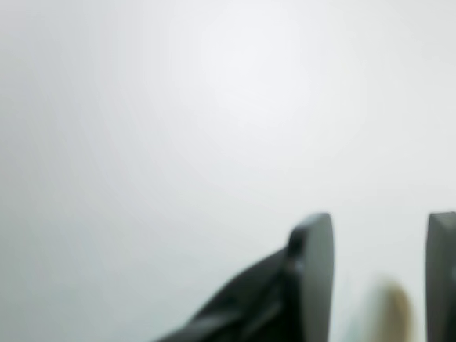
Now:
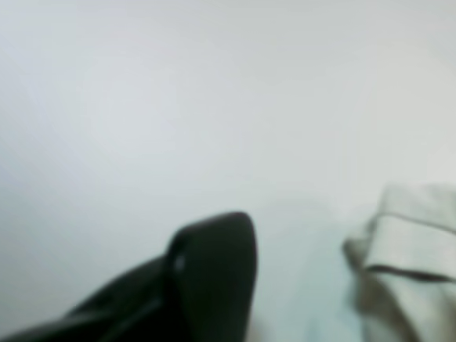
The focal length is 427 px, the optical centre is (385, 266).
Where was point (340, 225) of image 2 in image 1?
out of view
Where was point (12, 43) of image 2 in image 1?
out of view
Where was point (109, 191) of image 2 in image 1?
out of view
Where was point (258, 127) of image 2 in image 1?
out of view
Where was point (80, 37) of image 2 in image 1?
out of view
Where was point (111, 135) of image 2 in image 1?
out of view
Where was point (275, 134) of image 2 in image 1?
out of view
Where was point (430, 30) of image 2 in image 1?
out of view
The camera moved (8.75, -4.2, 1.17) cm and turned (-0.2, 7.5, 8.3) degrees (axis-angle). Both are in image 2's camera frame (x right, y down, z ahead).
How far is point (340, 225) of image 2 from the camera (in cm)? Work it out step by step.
Same point in image 1: out of view, so can't triangulate
Estimated depth ≈ 17.6 cm
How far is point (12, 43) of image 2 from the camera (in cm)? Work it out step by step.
Same point in image 1: out of view, so can't triangulate
Estimated depth ≈ 12.8 cm
